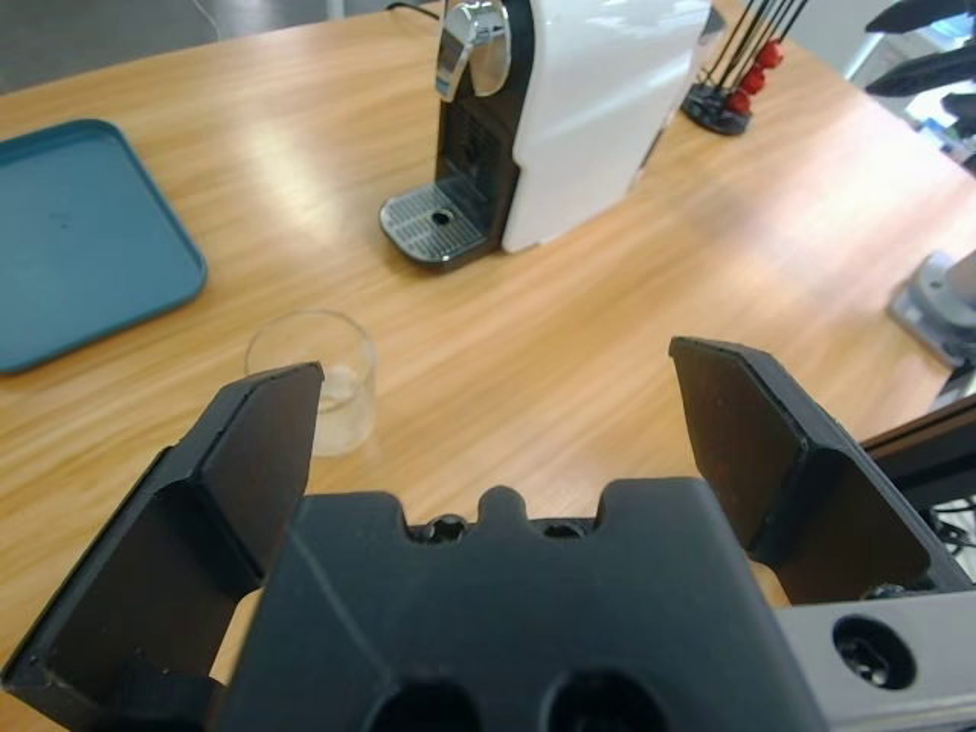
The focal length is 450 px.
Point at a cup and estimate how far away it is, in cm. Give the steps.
Location: (327, 336)
Edges: (279, 318), (371, 432)
Apparent size = sqrt((371 - 279)^2 + (432 - 318)^2) = 146 px
Physical size ≈ 10.0 cm
Distance from the camera = focal length * physical size / apparent size = 450 * 10.0 / 146 = 30.8 cm
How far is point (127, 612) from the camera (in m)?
0.06
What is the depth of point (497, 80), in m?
0.30
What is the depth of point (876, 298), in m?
0.53
